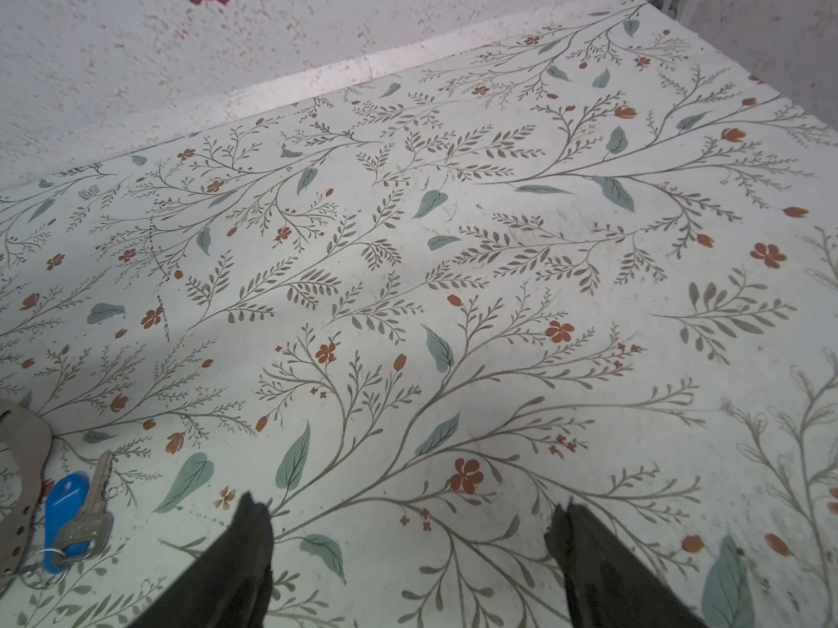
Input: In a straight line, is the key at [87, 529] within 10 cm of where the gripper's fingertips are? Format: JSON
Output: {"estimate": false}
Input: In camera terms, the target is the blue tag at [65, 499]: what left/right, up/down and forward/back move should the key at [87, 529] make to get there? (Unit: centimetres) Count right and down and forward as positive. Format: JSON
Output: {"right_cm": -2.3, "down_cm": -0.9, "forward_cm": 1.2}
